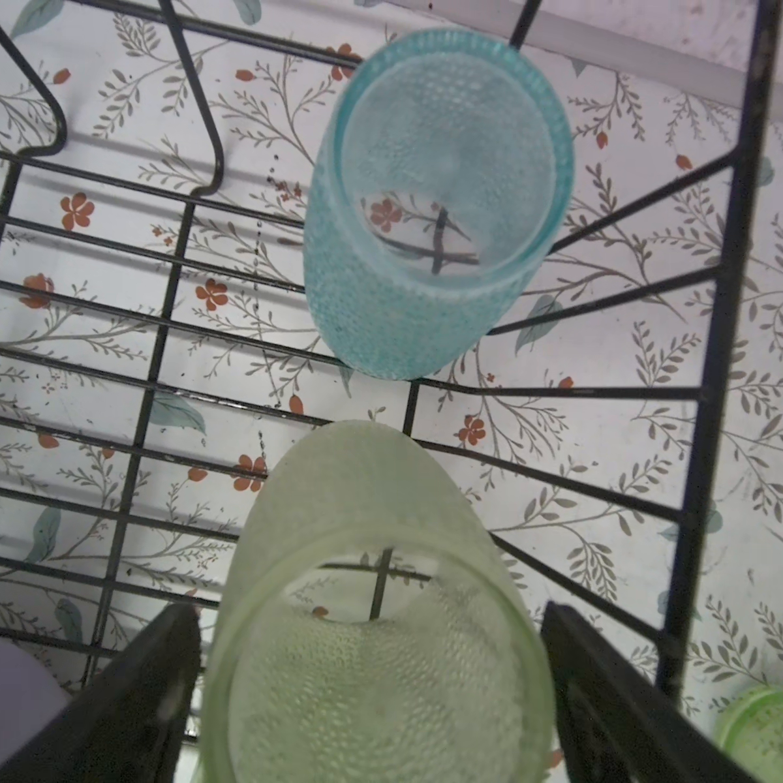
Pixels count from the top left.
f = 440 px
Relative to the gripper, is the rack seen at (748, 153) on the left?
Nope

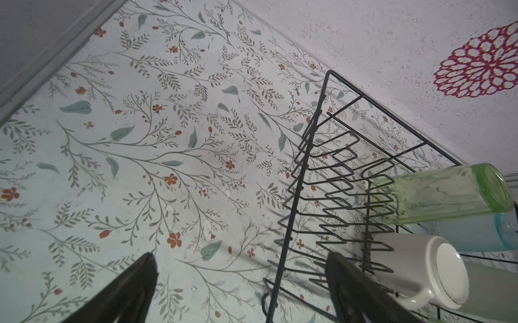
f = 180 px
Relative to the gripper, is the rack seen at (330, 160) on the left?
Nope

